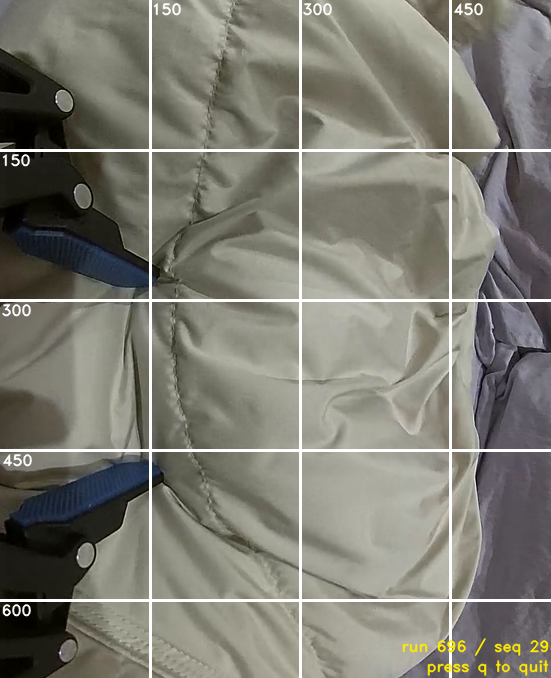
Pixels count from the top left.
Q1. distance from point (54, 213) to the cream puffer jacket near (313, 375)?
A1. 3.5 inches.

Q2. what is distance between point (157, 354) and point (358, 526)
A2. 3.5 inches.

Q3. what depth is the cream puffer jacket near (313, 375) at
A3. 4.5 inches.

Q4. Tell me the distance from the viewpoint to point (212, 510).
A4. 4.0 inches.

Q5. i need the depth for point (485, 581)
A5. 8.9 inches.

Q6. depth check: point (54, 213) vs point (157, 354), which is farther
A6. Point (157, 354).

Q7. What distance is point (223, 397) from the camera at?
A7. 4.0 inches.

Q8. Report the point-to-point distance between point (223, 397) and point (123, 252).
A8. 2.0 inches.

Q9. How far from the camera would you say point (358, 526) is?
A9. 4.2 inches.

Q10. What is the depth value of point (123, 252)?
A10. 3.5 inches.

